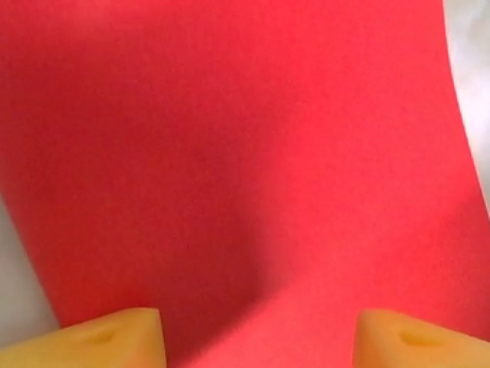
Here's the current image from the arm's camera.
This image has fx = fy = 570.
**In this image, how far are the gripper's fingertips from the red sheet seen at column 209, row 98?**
4.0 centimeters

